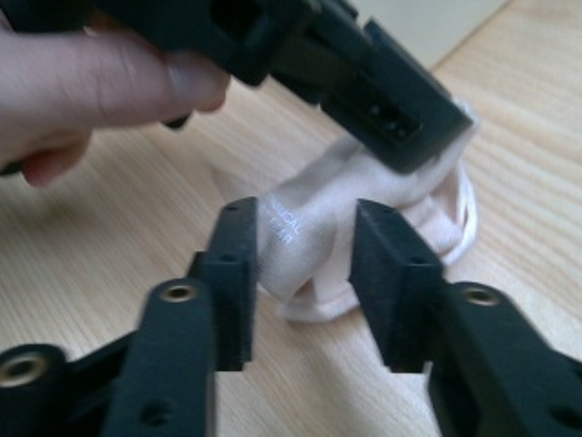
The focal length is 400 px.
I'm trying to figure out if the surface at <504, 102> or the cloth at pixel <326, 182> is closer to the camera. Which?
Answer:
cloth at pixel <326, 182>
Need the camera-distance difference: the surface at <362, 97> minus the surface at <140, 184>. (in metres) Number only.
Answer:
-0.071
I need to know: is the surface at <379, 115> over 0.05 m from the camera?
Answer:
Yes.
